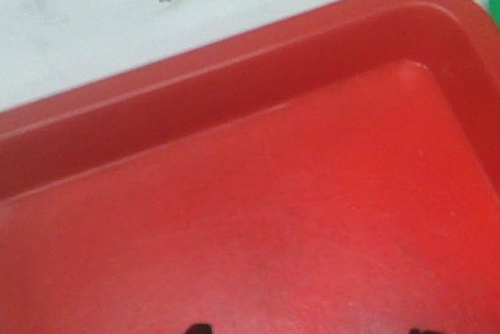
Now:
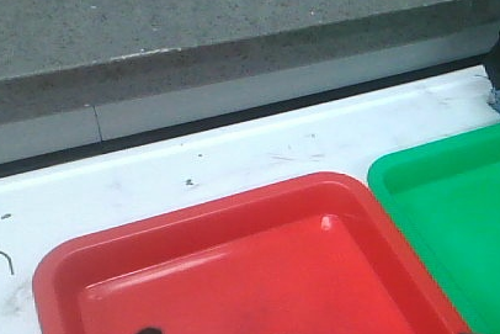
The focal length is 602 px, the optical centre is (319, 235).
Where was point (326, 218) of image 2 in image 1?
[409, 69]
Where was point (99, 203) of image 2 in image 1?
[9, 39]
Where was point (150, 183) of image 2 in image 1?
out of view
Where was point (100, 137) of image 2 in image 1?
out of view
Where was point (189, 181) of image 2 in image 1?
out of view
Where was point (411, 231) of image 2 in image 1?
out of view
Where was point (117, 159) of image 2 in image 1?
out of view
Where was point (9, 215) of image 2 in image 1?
out of view
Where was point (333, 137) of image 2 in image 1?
out of view
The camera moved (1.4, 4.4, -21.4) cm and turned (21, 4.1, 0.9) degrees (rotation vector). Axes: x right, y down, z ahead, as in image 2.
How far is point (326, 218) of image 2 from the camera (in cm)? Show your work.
Match in image 1: (409, 69)
Lens distortion: small
Without the rotation = (409, 69) rotated by (-21, -4.1, -0.9) degrees = (362, 293)
Shift in y = 293 - 218 = 75 px
Pixels from centre = 293 - 235 = 58 px
Depth = (focal length * move down - pixels from centre * move ahead) / shift = (602 * 4.4 - 58 * (-21.4)) / 75 = (2648.8 - (-1241.2)) / 75 = 3890 / 75 = 51.9 cm
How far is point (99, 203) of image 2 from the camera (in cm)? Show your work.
Match in image 1: (9, 39)
Lens distortion: small
Without the rotation = (9, 39) rotated by (-21, -4.1, -0.9) degrees = (-33, 268)
Shift in x = -33 - 99 = -132 px
Pixels from centre = -33 - 319 = -352 px
Depth = (focal length * move right - pixels from centre * move ahead) / shift = (602 * 1.4 - (-352) * (-21.4)) / (-132) = (842.8 - 7532.8) / (-132) = -6690 / (-132) = 50.7 cm
